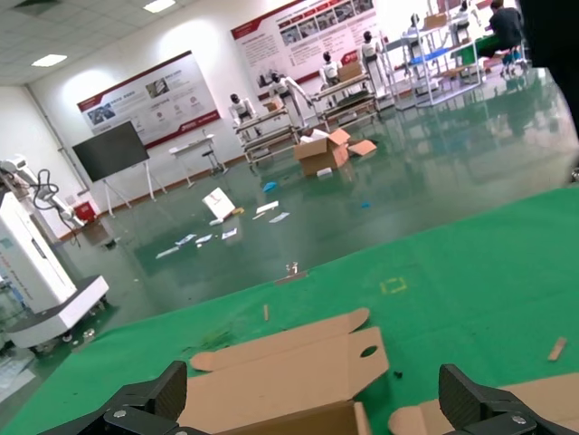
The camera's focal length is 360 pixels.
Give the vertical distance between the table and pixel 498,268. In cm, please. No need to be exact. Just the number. 0
